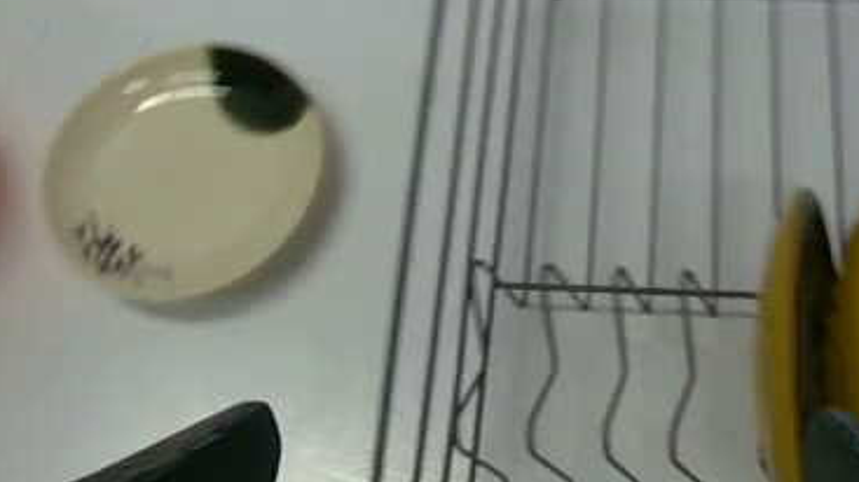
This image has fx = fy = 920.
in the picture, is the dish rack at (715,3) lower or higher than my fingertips higher
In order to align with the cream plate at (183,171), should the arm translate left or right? left
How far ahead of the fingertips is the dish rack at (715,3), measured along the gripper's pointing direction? about 38.7 centimetres
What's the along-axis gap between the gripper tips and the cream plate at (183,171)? about 29.2 centimetres
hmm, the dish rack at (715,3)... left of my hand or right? right
